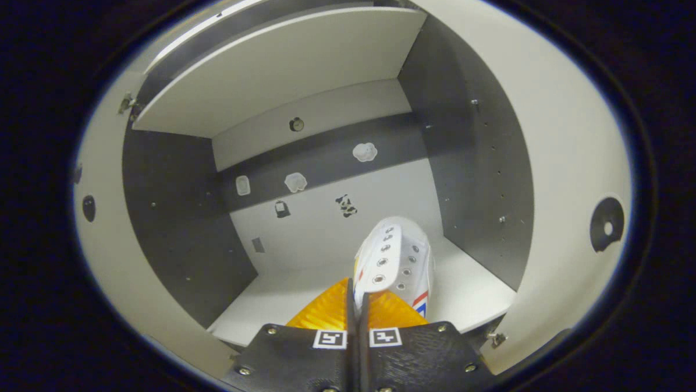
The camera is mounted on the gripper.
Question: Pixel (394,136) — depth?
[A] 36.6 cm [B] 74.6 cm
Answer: A

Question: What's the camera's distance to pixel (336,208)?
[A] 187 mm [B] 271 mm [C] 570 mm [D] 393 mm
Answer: D

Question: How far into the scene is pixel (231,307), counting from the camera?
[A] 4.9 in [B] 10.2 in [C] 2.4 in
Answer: B

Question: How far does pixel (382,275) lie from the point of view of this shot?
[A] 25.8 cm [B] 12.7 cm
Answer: B

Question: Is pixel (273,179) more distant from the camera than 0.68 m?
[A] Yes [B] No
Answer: B

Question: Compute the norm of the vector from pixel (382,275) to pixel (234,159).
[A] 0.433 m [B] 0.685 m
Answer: A

